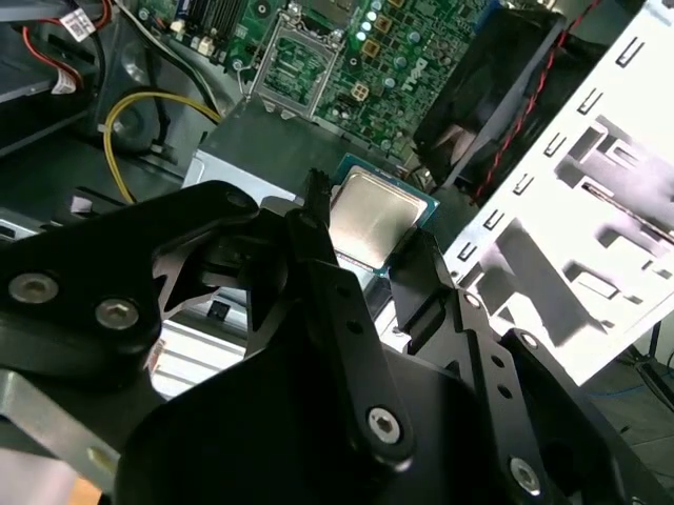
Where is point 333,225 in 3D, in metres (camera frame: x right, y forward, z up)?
(-0.001, 0.152, 0.008)

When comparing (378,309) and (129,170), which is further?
(129,170)

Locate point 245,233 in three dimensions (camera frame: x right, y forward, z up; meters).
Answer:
(-0.023, 0.109, 0.004)

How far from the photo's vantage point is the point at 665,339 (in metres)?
1.455

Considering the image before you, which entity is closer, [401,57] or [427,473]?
[427,473]

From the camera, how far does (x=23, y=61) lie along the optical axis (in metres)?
0.272

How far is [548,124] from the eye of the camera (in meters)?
0.187

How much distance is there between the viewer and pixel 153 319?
6.9cm

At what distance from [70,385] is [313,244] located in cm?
5.9

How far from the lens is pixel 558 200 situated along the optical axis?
15.29 inches

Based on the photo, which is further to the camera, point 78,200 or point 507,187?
point 78,200

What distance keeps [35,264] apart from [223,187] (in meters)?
0.051

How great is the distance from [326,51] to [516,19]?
0.443ft

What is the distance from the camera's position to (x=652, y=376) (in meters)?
1.186

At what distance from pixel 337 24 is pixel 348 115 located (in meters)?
0.064

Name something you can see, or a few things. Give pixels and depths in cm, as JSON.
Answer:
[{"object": "motherboard", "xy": [421, 63], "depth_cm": 31.6}, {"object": "open socket", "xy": [301, 59], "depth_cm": 31.4}, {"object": "cpu", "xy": [377, 209], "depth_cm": 14.9}, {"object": "power supply", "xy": [263, 145], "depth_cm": 25.3}]

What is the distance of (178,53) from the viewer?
31.6 cm

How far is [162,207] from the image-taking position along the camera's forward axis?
9.4 centimetres
